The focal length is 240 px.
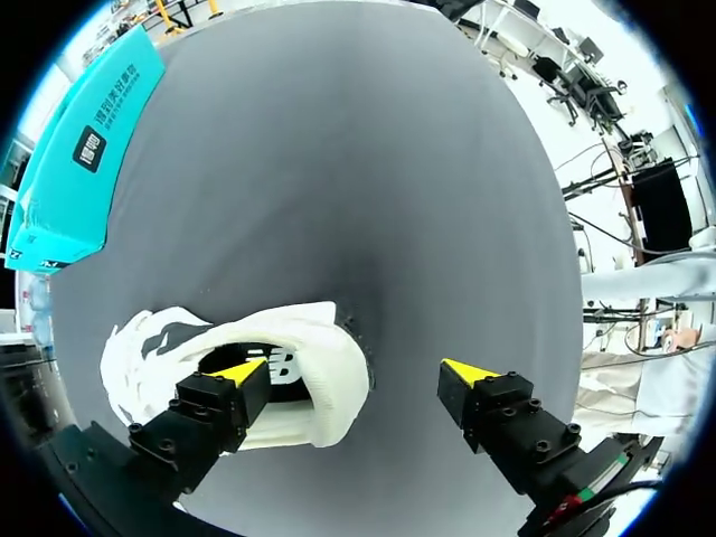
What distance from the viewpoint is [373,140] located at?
8.88 inches

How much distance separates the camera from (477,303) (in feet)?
0.72

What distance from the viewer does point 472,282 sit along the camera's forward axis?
22.0 cm

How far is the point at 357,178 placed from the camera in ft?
0.72

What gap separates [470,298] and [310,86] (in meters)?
0.32

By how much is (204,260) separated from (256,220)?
0.07 m

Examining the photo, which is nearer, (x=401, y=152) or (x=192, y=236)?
(x=192, y=236)

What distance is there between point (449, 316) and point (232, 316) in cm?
20.4

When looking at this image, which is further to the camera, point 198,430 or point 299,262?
point 299,262

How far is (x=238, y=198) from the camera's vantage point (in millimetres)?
205

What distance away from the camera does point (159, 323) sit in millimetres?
157

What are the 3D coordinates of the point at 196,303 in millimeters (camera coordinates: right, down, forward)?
(-154, 28, 190)

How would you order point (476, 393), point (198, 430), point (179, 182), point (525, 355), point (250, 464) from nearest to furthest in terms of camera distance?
point (198, 430) < point (476, 393) < point (250, 464) < point (179, 182) < point (525, 355)

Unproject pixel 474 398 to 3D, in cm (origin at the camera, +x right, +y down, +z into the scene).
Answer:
(4.2, 4.4, 6.7)

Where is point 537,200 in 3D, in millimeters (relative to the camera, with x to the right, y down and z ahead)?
(251, -102, 244)

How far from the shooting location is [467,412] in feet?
0.23

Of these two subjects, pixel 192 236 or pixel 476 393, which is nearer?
pixel 476 393

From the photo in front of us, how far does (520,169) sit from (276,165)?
31.3 cm

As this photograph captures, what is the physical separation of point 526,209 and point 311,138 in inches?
10.82

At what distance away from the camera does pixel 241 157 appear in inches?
8.23

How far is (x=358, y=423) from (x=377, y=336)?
0.296ft

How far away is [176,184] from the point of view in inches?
7.79

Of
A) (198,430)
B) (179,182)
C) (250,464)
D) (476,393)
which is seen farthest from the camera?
(179,182)
